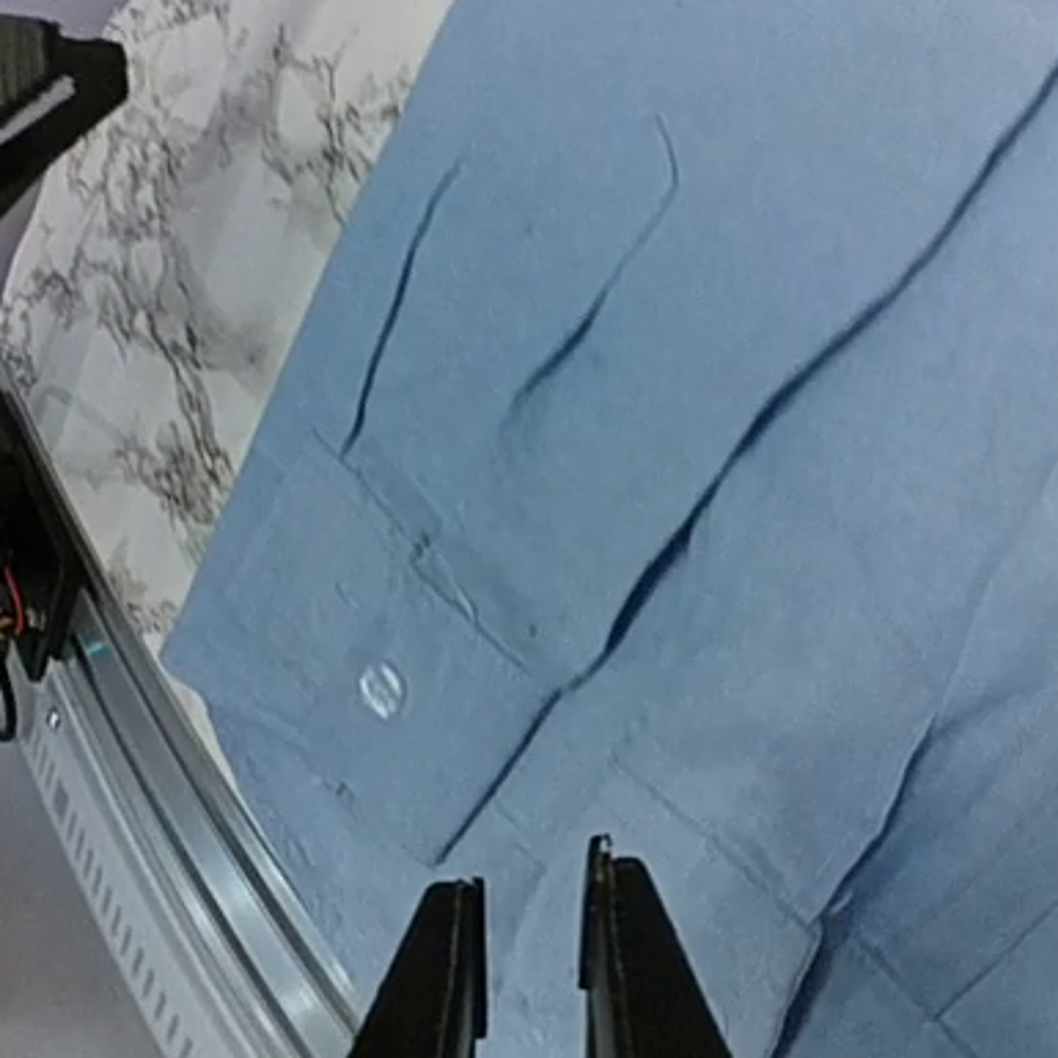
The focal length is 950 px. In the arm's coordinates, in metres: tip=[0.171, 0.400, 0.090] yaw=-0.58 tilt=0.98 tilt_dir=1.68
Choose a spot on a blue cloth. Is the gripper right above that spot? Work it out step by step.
Blue cloth: pixel (823, 468)
Spot straight below the gripper: (821, 815)
Error right in the picture ≈ 0.004 m
Error up in the picture ≈ 0.062 m
Picture right, in the arm's axes = (cos(yaw), sin(yaw)) = (cos(-0.58), sin(-0.58)) = (0.836, -0.548)
Picture up, in the arm's axes = (-sin(yaw), cos(yaw)) = (0.548, 0.836)
Move = error right × picture right + error up × picture up = 0.004 × (0.836, -0.548) + 0.062 × (0.548, 0.836) = (0.037, 0.050) m
Target = tip + move = (0.171, 0.400) + (0.037, 0.050) = (0.208, 0.450) m
Distance to move = √(0.037² + 0.050²) = 0.062 m
Lined up (within 0.02 m)? 0.062 ≥ 0.02, so no
